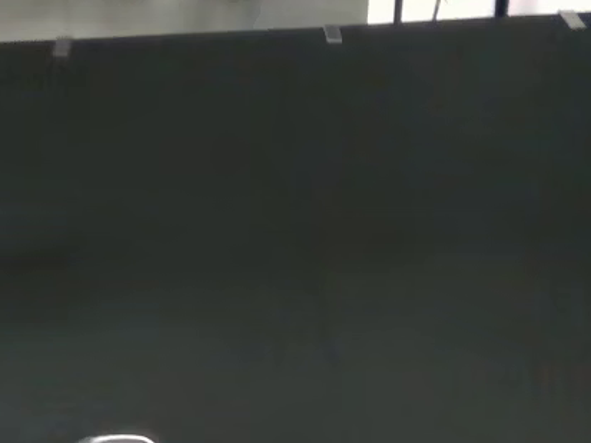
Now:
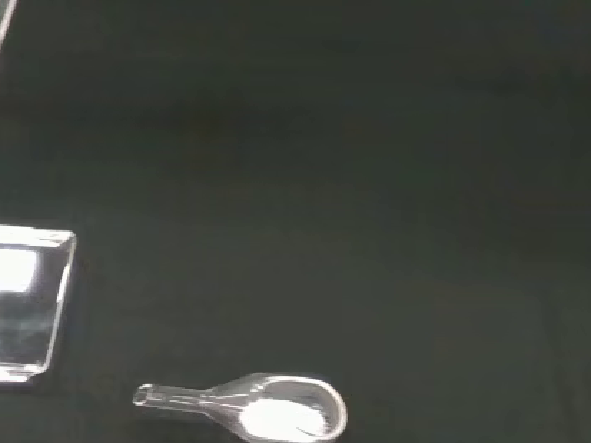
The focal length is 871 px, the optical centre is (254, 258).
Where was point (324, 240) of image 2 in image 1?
[150, 337]
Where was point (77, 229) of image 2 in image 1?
out of view
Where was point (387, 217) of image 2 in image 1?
[201, 313]
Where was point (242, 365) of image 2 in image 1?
[84, 438]
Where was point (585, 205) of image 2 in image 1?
[356, 284]
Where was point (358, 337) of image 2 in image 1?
[177, 405]
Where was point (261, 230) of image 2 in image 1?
[100, 336]
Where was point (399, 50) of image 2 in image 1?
[212, 189]
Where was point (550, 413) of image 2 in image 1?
[327, 440]
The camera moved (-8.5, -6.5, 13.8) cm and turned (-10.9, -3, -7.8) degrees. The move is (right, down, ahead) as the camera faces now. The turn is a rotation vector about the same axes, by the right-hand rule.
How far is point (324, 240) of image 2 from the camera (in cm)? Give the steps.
Match in image 1: (150, 337)
Lens distortion: small
Without the rotation = (150, 337) rotated by (10.9, 3, 7.8) degrees = (197, 160)
Shift in x = 197 - 324 = -127 px
Pixels from centre = 197 - 254 = -57 px
Depth = (focal length · move right - pixels from centre · move ahead) / shift = (871 · (-8.5) - (-57) · 13.8) / (-127) = (-7403.5 - (-786.6)) / (-127) = -6616.9 / (-127) = 52.1 cm
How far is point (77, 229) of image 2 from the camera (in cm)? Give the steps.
Match in image 1: out of view, so can't triangulate
Depth by eye ≈ 52.3 cm
